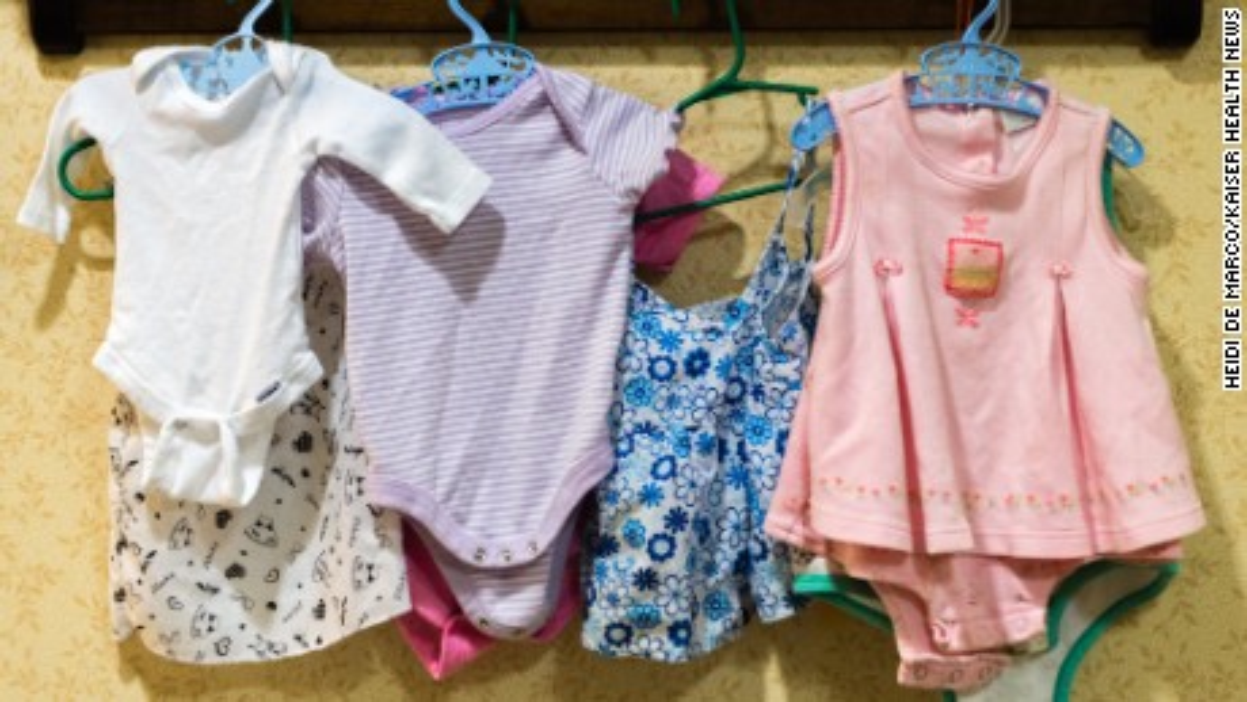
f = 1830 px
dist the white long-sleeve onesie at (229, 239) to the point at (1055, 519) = 64 centimeters
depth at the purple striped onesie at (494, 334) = 136 centimeters
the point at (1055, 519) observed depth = 132 centimeters
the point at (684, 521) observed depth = 133 centimeters
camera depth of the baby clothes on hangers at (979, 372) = 134 centimeters
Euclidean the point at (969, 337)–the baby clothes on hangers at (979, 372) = 3 centimeters
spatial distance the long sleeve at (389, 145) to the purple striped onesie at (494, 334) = 16 centimeters
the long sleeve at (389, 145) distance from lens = 134 centimeters
